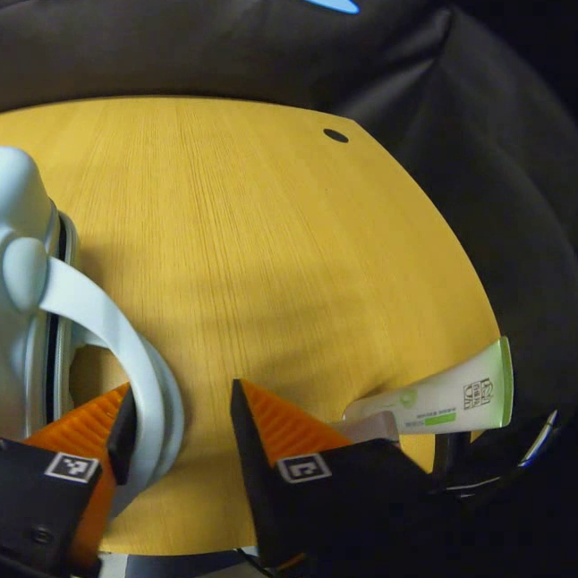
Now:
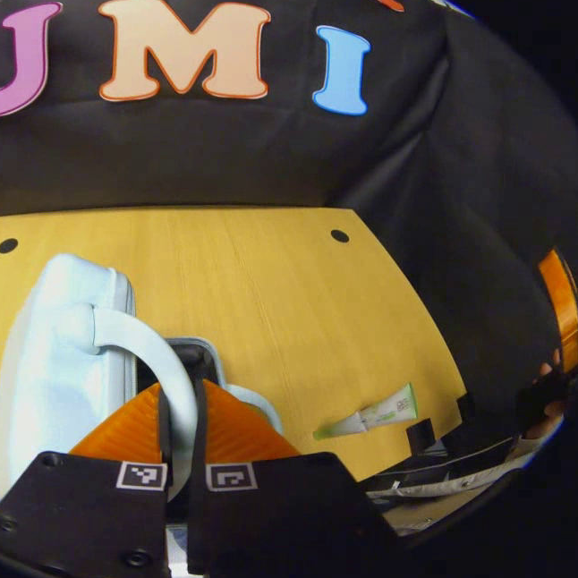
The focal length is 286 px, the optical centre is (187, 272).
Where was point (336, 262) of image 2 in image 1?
[335, 163]
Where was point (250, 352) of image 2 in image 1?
[165, 267]
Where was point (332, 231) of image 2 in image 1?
[325, 130]
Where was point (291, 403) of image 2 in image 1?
[231, 366]
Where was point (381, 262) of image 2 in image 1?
[391, 179]
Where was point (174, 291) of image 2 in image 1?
[76, 181]
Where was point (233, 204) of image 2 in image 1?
[191, 100]
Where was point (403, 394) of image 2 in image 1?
[478, 365]
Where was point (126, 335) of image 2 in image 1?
moved
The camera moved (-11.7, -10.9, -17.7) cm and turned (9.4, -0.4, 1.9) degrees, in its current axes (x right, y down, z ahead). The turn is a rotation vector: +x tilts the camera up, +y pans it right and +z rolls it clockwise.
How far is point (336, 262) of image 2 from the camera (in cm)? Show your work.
In image 1: (335, 163)
Lens distortion: too large to triangulate
Depth by eye ≈ 59.2 cm
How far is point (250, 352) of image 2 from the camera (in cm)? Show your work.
In image 1: (165, 267)
Lens distortion: too large to triangulate
Depth by eye ≈ 43.3 cm
